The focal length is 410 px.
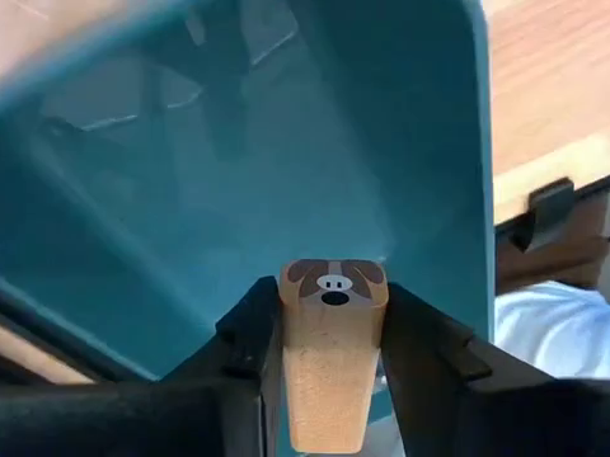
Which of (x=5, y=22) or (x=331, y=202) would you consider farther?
(x=331, y=202)

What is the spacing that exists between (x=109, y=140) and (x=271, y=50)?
0.224 feet

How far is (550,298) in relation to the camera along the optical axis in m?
0.371

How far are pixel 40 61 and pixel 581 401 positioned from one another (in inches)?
6.24

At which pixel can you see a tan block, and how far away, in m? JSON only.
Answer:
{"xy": [329, 349], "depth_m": 0.096}

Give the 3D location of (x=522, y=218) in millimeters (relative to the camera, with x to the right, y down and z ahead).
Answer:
(138, -6, 265)

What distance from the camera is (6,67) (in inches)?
5.00

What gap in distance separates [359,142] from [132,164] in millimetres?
96

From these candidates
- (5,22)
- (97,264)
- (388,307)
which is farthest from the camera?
(97,264)

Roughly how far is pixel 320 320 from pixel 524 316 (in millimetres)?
344

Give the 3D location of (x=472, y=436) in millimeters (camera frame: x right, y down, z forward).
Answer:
(23, 28, 56)

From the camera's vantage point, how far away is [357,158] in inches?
7.48

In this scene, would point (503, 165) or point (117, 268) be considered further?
point (503, 165)

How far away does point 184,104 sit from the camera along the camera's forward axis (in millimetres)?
151

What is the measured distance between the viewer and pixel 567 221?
27.1 cm

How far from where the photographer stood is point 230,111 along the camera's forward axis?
0.159 metres

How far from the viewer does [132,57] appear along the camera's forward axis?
13.6cm

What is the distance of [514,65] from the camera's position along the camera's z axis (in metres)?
0.184
